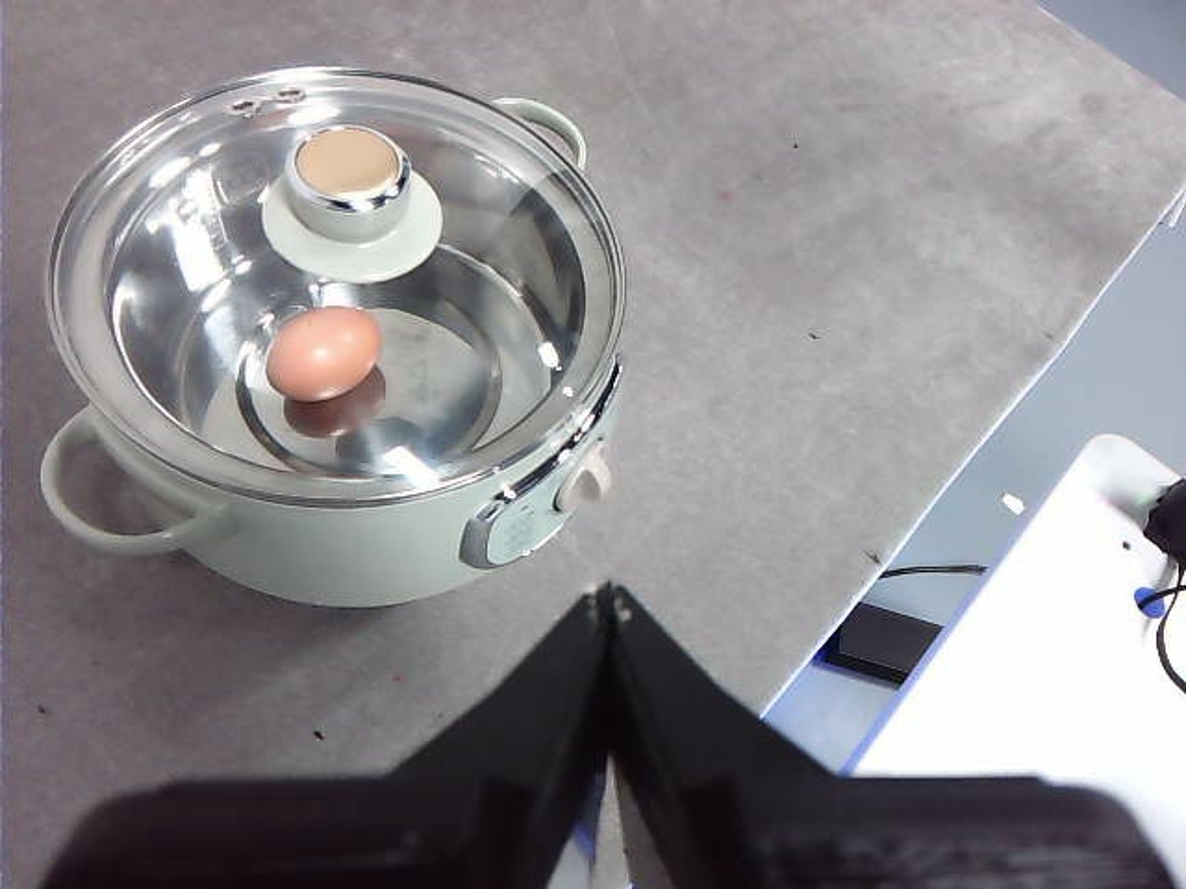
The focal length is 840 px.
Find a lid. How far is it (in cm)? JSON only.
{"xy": [540, 243], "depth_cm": 44.8}
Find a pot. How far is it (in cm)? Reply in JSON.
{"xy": [354, 545], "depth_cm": 34.8}
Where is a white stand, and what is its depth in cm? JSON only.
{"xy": [1038, 688], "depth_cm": 47.7}
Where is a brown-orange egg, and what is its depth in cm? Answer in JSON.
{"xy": [325, 354], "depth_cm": 37.8}
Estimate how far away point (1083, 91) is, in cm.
78.8
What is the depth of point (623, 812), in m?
0.110
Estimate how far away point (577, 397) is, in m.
0.374
